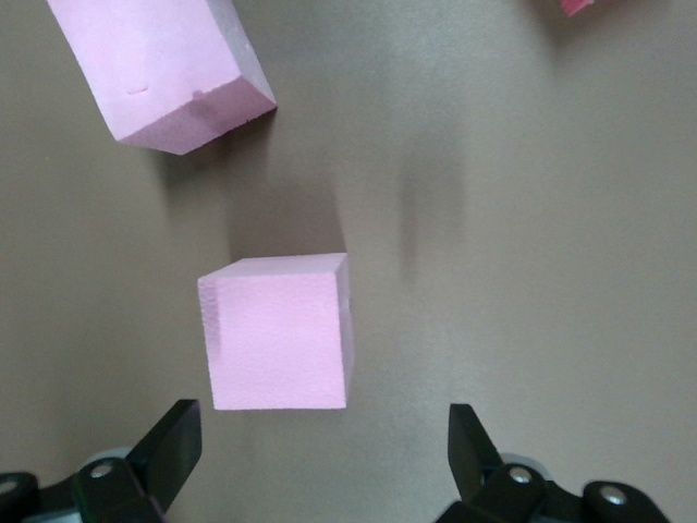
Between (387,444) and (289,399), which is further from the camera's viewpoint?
(387,444)

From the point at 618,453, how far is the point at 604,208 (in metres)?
0.140

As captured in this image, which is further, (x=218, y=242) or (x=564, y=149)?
(x=218, y=242)

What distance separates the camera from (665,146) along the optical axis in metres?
0.210

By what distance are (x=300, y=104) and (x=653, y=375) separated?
24.1cm

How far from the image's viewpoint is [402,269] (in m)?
0.231

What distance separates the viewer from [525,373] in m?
0.235

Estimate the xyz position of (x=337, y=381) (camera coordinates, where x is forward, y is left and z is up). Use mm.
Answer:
(179, 6, -49)

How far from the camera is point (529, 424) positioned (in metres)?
0.239

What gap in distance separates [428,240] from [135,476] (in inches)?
6.61

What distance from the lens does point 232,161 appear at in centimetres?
22.8

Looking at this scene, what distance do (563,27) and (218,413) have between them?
28.1cm

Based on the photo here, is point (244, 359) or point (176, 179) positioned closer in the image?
point (244, 359)

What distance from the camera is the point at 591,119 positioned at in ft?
0.690

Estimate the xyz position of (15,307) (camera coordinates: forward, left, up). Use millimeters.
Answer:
(253, 203, -25)

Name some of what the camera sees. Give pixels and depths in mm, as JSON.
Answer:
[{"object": "pink foam cube", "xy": [278, 332], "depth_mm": 177}]

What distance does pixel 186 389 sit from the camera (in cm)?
25.3

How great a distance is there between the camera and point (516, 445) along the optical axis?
0.242m
